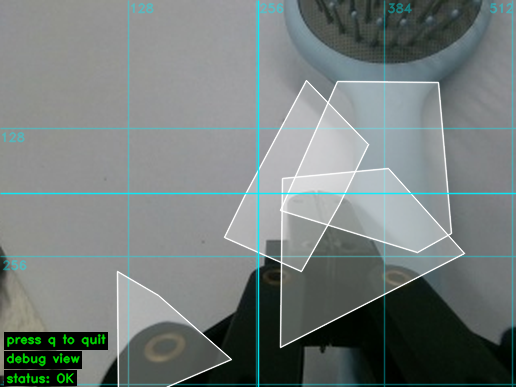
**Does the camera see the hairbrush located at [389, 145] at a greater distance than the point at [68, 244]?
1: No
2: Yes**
1

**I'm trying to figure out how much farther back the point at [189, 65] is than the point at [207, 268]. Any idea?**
1.0 inches

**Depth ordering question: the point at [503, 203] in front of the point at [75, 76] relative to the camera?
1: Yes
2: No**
1

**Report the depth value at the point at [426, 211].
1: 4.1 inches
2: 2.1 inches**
1

